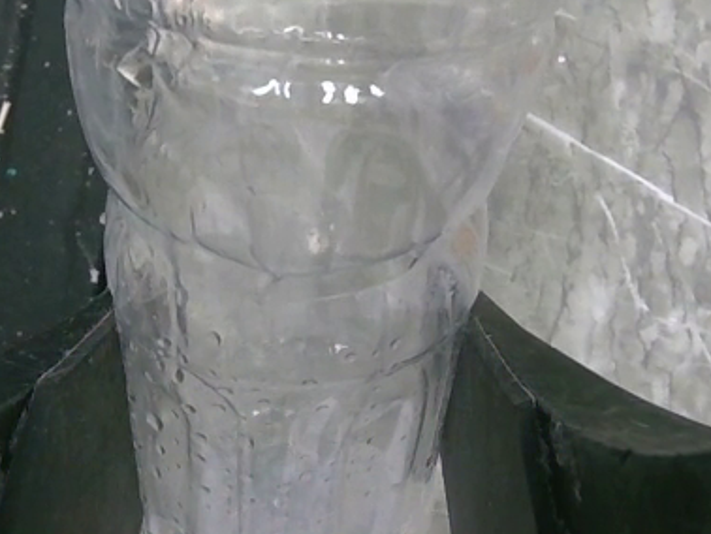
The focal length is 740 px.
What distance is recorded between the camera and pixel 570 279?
0.893 ft

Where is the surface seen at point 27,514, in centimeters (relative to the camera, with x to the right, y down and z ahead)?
(-3.5, 2.6, 8.0)

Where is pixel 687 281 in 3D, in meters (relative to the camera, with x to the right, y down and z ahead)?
(0.120, 0.005, 0.274)

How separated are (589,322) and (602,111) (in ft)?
0.251

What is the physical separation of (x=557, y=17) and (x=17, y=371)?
0.746 ft

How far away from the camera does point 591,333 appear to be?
0.275m

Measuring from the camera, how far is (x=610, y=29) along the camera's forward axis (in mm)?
262

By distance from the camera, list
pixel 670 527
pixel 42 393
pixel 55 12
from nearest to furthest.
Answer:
1. pixel 670 527
2. pixel 42 393
3. pixel 55 12

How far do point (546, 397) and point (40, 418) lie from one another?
57 mm

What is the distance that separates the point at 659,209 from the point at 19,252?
231mm

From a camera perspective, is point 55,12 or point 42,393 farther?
point 55,12

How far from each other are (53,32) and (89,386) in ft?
0.638

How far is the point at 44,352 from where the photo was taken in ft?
0.326

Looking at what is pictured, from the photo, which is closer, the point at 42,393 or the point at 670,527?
the point at 670,527

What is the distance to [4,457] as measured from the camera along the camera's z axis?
74 millimetres

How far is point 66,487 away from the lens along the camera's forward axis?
0.306 feet

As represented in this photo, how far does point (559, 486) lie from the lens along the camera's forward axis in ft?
0.221

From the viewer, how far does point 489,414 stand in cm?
9.4

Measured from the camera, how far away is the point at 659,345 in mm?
277

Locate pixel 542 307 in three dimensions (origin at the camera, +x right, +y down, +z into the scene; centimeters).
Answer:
(6.7, 1.4, 27.3)

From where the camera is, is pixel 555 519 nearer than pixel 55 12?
Yes

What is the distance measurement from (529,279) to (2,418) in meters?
0.219

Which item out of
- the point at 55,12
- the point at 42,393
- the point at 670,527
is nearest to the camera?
the point at 670,527
